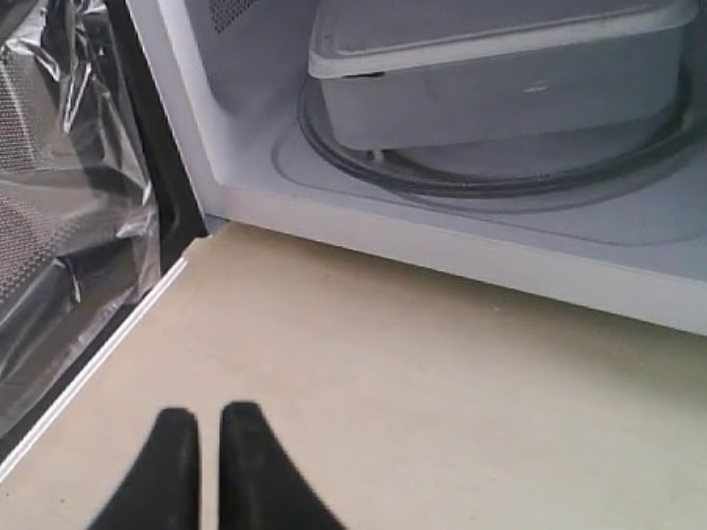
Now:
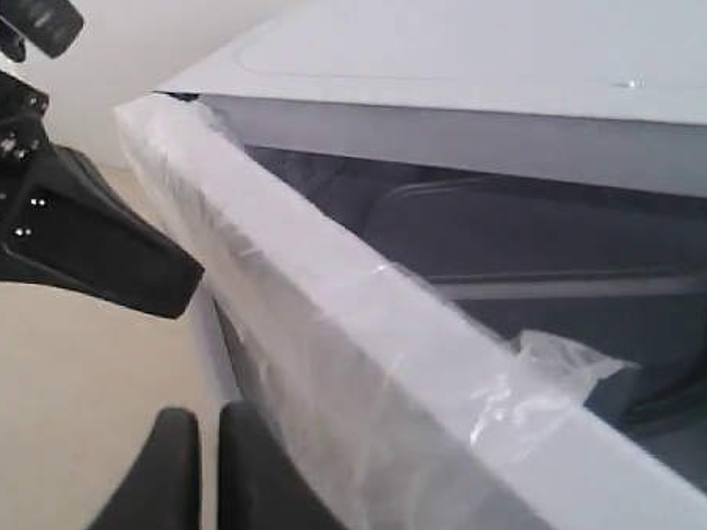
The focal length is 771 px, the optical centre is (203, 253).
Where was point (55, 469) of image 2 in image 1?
hidden
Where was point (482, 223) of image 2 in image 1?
out of view
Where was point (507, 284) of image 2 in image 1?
[469, 45]
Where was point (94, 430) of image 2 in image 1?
hidden
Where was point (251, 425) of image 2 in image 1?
on the gripper
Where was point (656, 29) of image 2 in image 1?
out of view
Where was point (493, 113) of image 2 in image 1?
out of view
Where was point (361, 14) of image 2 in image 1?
out of view
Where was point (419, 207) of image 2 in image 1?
out of view
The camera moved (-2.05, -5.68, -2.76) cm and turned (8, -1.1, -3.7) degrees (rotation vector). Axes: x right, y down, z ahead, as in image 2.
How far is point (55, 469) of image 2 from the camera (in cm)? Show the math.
In image 1: hidden, so can't triangulate
Estimated depth ≈ 55.6 cm
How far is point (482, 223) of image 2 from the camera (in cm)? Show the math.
In image 1: out of view, so can't triangulate
Estimated depth ≈ 48.1 cm
